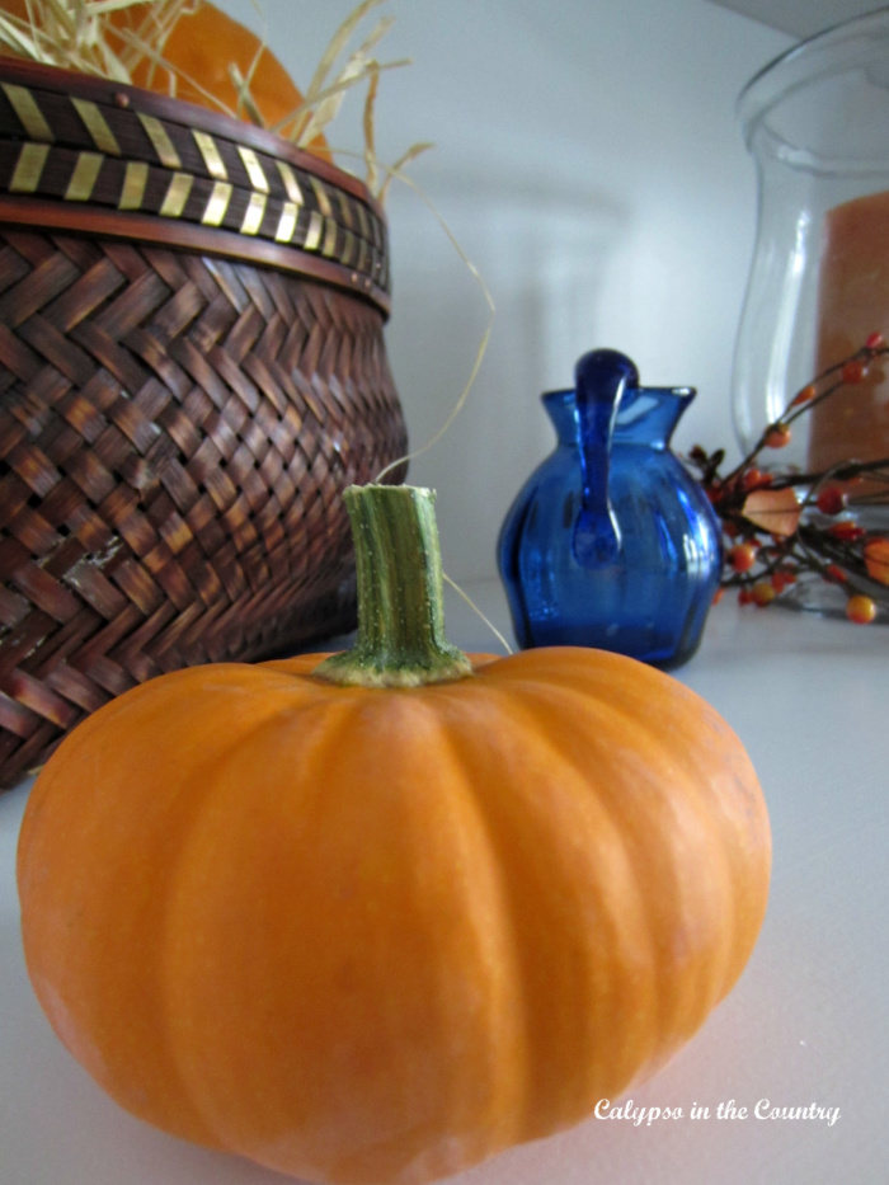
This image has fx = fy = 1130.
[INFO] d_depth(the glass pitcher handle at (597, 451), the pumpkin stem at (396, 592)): 4.3 in
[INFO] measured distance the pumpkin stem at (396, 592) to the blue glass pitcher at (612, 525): 5.0 in
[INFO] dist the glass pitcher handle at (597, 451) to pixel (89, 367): 5.1 in
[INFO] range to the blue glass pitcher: 11.7 in
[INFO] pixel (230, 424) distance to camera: 9.6 in
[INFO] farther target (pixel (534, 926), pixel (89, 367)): pixel (89, 367)
